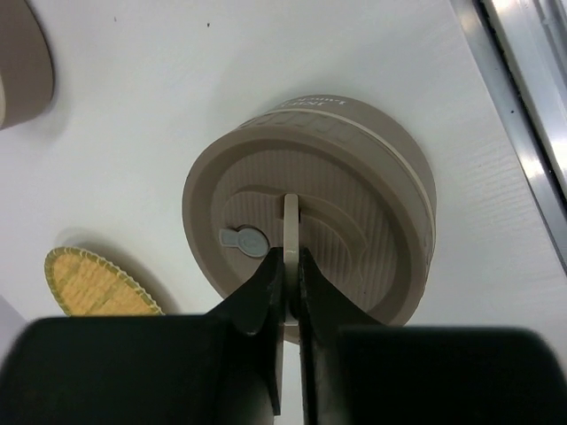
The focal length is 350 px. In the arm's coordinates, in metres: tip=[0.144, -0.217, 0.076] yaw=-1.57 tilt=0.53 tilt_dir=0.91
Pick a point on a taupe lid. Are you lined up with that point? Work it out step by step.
Taupe lid: pixel (27, 73)
Spot straight below the gripper: (340, 189)
Gap right in the image ≈ -0.209 m
Gap up in the image ≈ 0.057 m
Image right, in the arm's axes = (cos(yaw), sin(yaw)) = (cos(-1.57), sin(-1.57)) = (0.001, -1.000)
Image up, in the arm's axes = (-sin(yaw), cos(yaw)) = (1.000, 0.001)
Move = gap right · image right + gap up · image up = -0.209 · (0.001, -1.000) + 0.057 · (1.000, 0.001) = (0.057, 0.209) m
Goal = tip + move = (0.144, -0.217) + (0.057, 0.209) = (0.201, -0.008) m
Length of the move = √(0.057² + 0.209²) = 0.217 m
Lined up (within 0.02 m)? 0.217 ≥ 0.02, so no
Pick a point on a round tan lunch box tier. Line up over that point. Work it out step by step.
Round tan lunch box tier: pixel (359, 174)
Spot straight below the gripper: (340, 189)
Gap right in the image ≈ 0.025 m
Gap up in the image ≈ 0.042 m
Image right, in the arm's axes = (cos(yaw), sin(yaw)) = (cos(-1.57), sin(-1.57)) = (0.001, -1.000)
Image up, in the arm's axes = (-sin(yaw), cos(yaw)) = (1.000, 0.001)
Move = gap right · image right + gap up · image up = 0.025 · (0.001, -1.000) + 0.042 · (1.000, 0.001) = (0.042, -0.025) m
Goal = tip + move = (0.144, -0.217) + (0.042, -0.025) = (0.186, -0.242) m
Length of the move = √(0.042² + (-0.025)²) = 0.049 m
Lined up before moving (within 0.02 m)? 0.049 ≥ 0.02, so no
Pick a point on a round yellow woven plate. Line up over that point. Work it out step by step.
Round yellow woven plate: pixel (87, 285)
Spot straight below the gripper: (340, 189)
Gap right in the image ≈ -0.272 m
Gap up in the image ≈ -0.169 m
Image right, in the arm's axes = (cos(yaw), sin(yaw)) = (cos(-1.57), sin(-1.57)) = (0.001, -1.000)
Image up, in the arm's axes = (-sin(yaw), cos(yaw)) = (1.000, 0.001)
Move = gap right · image right + gap up · image up = -0.272 · (0.001, -1.000) + (-0.169) · (1.000, 0.001) = (-0.169, 0.272) m
Goal = tip + move = (0.144, -0.217) + (-0.169, 0.272) = (-0.025, 0.055) m
Length of the move = √((-0.169)² + 0.272²) = 0.320 m
Lined up before moving (within 0.02 m)? 0.320 ≥ 0.02, so no
